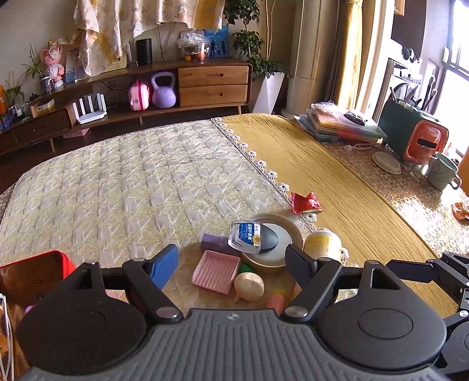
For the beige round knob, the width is 3.0 cm.
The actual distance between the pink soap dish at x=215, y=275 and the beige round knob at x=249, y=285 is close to 4.2 cm.
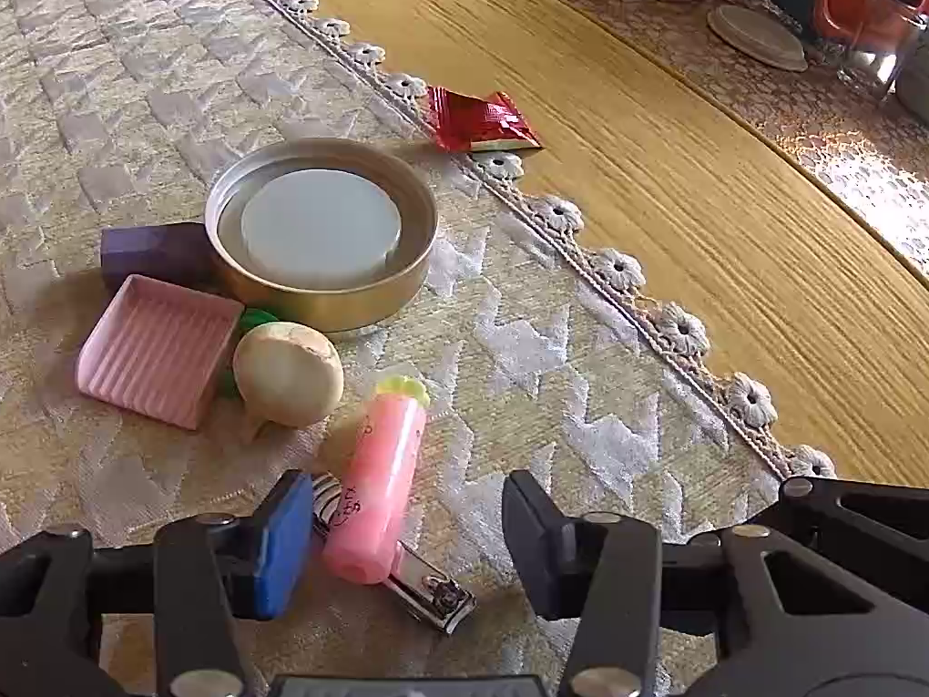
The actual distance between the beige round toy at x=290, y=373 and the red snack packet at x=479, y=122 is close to 14.7 cm.
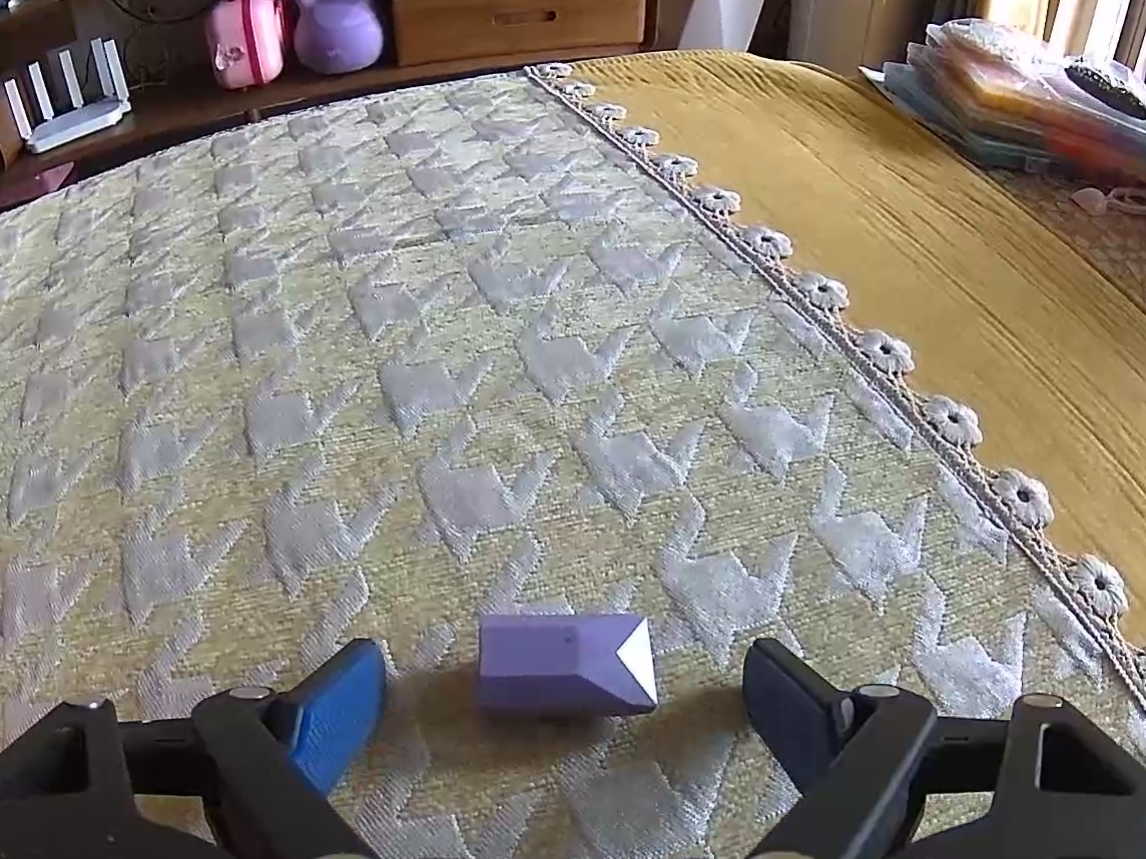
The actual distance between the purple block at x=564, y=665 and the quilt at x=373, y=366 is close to 12.4 cm.
